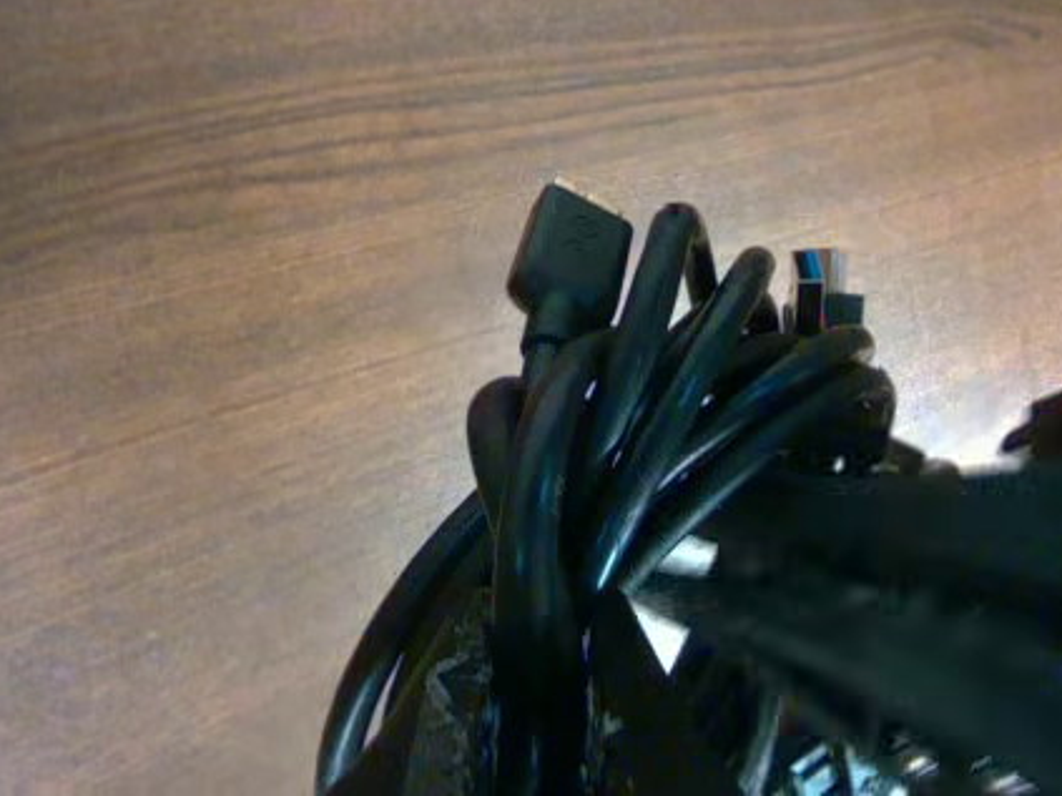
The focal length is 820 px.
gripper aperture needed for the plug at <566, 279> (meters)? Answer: My estimate is 0.015 m.
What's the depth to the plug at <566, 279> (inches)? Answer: Looks like 4.2 in.
